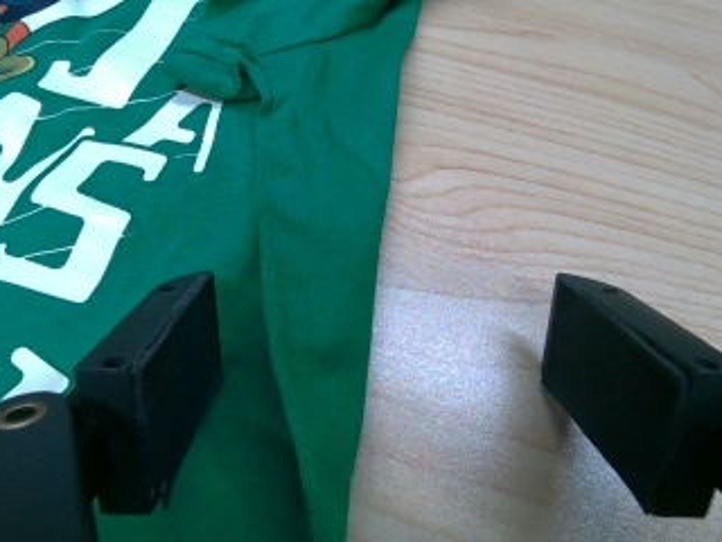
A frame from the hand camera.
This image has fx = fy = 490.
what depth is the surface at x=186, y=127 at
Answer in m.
0.133 m.
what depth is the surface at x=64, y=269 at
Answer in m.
0.108 m.
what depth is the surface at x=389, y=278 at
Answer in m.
0.111 m.
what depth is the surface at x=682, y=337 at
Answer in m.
0.067 m.
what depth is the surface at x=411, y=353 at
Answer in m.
0.105 m.
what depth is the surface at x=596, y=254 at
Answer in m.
0.120 m.
